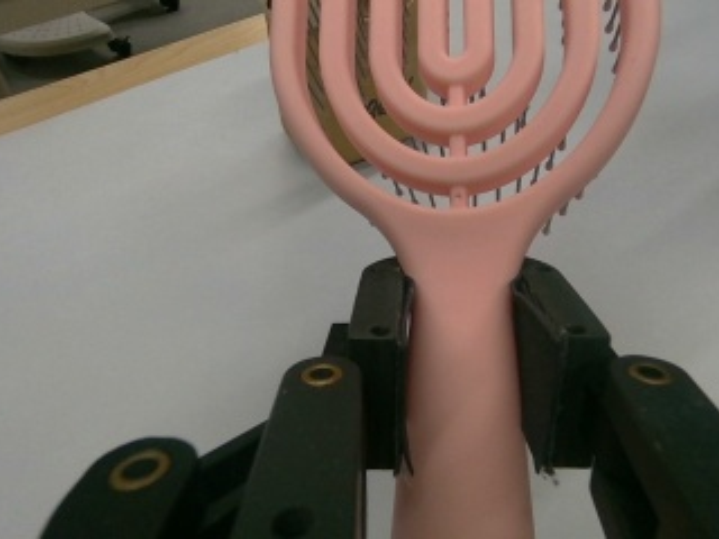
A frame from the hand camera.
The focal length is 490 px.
[request] Which is farther out, the point at (x=657, y=382) or the point at (x=574, y=474)?
[reply] The point at (x=574, y=474).
[request] Between the point at (x=529, y=317) and the point at (x=713, y=306), what's the distance? Roughly is fine.
[reply] 172 mm.
[request] So how far is the point at (x=243, y=284) from the point at (x=657, y=382)? Roughly is fine.
[reply] 198 mm.
